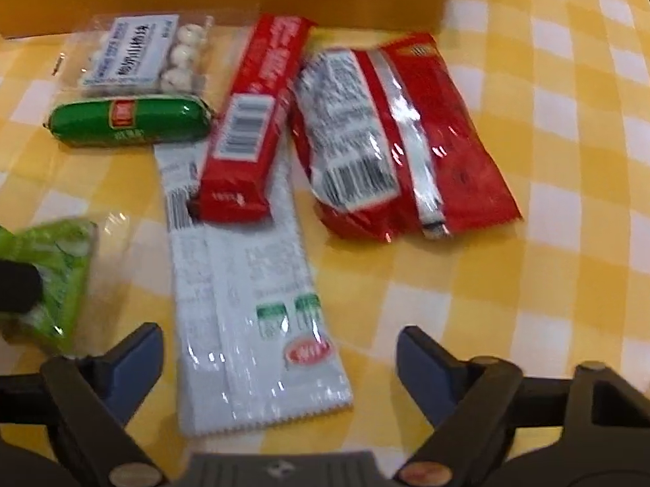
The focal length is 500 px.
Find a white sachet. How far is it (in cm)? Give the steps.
Pixel: (250, 319)
Endpoints: (173, 293), (313, 281)
Apparent size = √((313 − 173)² + (293 − 281)²) = 141 px
True size ≈ 5.5 cm
Depth = focal length × true size / apparent size = 500 × 5.5 / 141 = 19.5 cm
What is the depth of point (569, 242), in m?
0.19
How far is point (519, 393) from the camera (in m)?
0.08
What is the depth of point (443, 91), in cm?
20.8
